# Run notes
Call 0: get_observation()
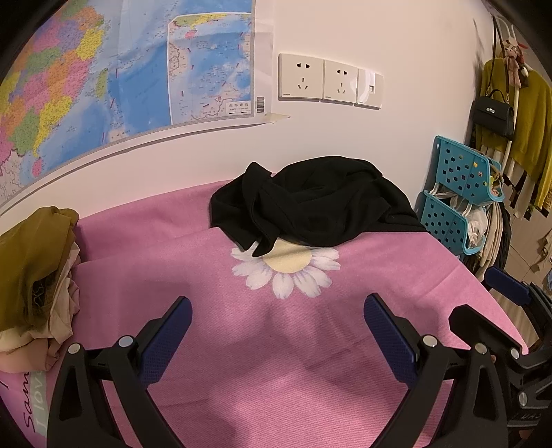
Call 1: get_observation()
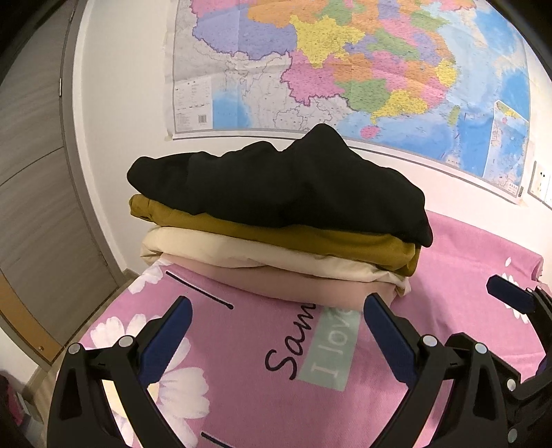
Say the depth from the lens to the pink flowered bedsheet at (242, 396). Maybe 15.4 cm.
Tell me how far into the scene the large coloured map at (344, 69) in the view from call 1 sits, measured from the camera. Approximately 30.1 cm.
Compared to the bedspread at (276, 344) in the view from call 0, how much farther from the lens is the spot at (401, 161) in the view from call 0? It's 34.0 cm deeper.
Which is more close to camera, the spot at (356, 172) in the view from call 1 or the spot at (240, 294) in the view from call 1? The spot at (356, 172) in the view from call 1, it seems.
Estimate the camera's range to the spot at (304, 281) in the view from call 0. Roughly 22.9 cm from the viewpoint.
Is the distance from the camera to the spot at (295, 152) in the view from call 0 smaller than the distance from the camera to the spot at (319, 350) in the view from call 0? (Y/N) N
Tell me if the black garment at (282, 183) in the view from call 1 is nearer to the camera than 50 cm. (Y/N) Y
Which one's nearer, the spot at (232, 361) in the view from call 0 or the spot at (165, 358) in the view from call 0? The spot at (165, 358) in the view from call 0 is in front.
